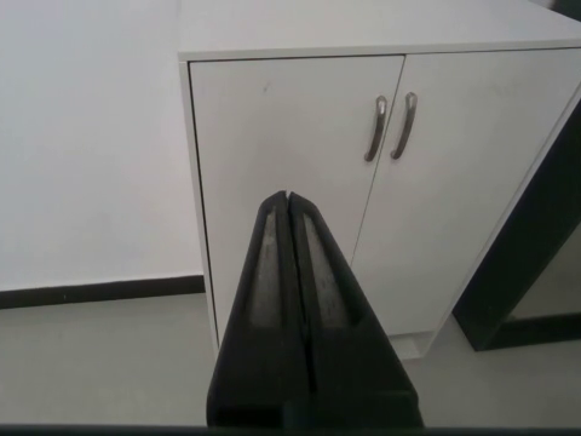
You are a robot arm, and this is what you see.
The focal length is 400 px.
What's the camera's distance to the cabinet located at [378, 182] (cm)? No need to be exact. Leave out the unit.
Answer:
52
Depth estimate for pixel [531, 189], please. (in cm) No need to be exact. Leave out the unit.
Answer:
75
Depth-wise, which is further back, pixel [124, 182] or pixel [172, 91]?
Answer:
pixel [124, 182]
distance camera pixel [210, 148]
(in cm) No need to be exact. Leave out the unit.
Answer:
42
